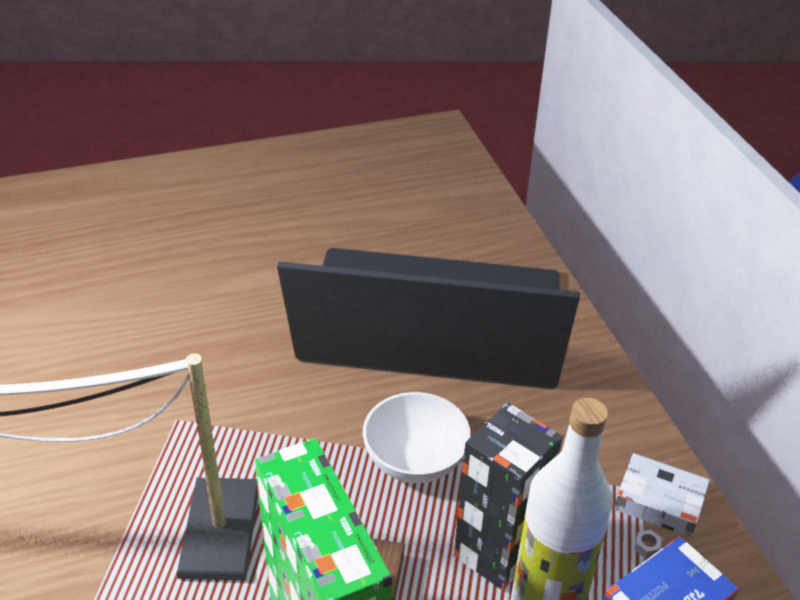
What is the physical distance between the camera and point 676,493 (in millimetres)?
1134

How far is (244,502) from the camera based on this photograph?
112.6cm

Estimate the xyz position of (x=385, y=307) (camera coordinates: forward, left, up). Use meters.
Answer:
(1.178, 0.017, -0.009)

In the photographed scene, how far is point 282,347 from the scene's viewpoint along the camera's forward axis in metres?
1.337

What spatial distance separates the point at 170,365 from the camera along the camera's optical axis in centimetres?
94.2

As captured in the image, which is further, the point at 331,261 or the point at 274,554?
the point at 331,261

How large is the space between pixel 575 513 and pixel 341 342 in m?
0.450

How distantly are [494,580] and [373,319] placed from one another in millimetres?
333

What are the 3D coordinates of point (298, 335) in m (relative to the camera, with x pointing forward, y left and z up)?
(1.260, 0.127, -0.044)

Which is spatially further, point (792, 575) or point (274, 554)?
point (792, 575)

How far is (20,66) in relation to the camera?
3.552 meters

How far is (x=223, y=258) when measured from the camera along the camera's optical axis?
147.2cm

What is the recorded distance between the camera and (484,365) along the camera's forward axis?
126.1 centimetres

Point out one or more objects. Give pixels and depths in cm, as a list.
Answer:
- laptop (430, 316): 118.1 cm
- box (662, 495): 113.2 cm

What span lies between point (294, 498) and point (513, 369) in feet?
1.515

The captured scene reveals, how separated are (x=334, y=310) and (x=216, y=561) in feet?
1.039

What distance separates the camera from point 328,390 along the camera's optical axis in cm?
128.0

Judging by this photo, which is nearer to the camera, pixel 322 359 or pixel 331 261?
pixel 322 359
